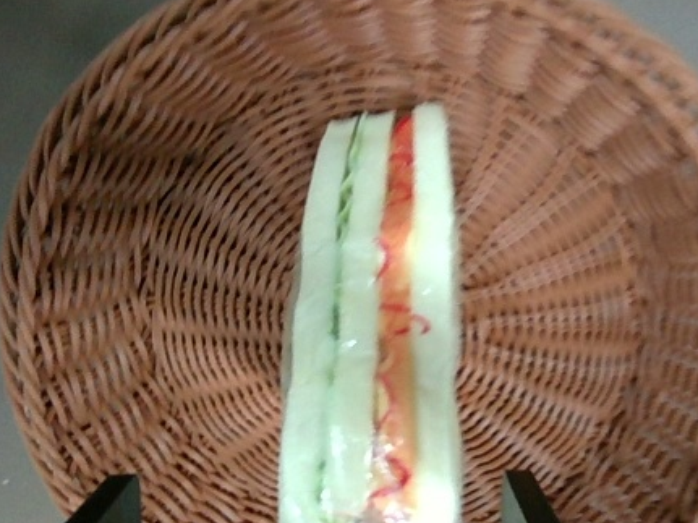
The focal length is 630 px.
So how far is the point at (373, 332) from the point at (577, 153)? Give it in centimetres.
My estimate is 11.2 centimetres.
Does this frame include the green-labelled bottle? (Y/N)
N.
i need the depth for the point at (54, 316)
Give it in centimetres.
Its depth is about 24.7 centimetres.
Estimate depth: the basket at (617, 209). Give it in centimetres.
Around 24.6 centimetres.
